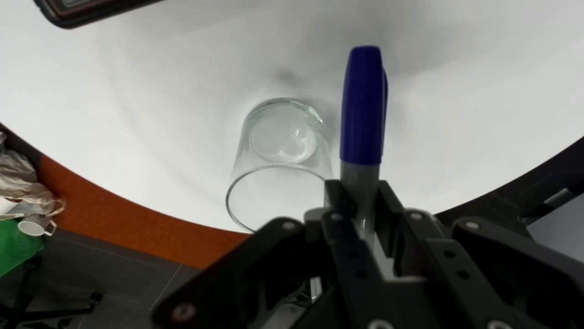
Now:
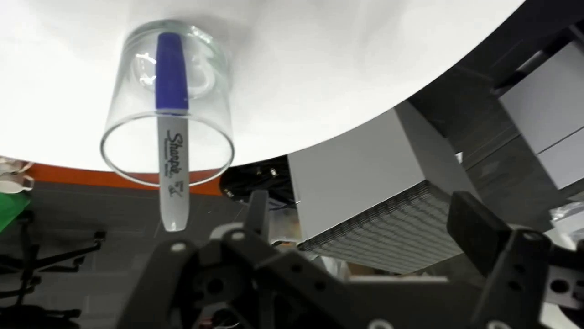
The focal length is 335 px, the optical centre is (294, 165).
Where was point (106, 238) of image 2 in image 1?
[101, 302]
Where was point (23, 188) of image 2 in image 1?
[44, 232]
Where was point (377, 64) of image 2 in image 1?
[448, 163]
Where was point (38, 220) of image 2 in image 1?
[42, 269]
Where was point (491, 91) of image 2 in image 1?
[518, 219]
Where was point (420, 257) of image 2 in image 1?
out of view
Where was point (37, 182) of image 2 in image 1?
[58, 229]
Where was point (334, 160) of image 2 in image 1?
hidden
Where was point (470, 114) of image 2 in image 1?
hidden
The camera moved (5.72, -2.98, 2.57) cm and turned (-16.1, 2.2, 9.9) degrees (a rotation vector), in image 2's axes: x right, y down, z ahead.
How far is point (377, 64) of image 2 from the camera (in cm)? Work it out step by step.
In image 1: (448, 163)
Lens distortion: small
Without the rotation = (448, 163) rotated by (16.1, -2.2, -9.9) degrees = (429, 40)
Parallax in x = 429 − 377 = 52 px
Pixels from centre = 429 − 294 = 135 px
Depth = (focal length × move right − pixels from centre × move ahead) ÷ parallax = (335 × 5.72 − 135 × 2.57) ÷ 52 = (1916.2 − 346.95) ÷ 52 = 1569.25 ÷ 52 = 30.2 cm
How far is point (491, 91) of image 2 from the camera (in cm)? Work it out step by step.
In image 1: (518, 219)
Lens distortion: small
Without the rotation = (518, 219) rotated by (16.1, -2.2, -9.9) degrees = (500, 87)
Parallax in x = 500 − 491 = 9 px, too small to triangulate
Depth by eye ≈ 160.5 cm
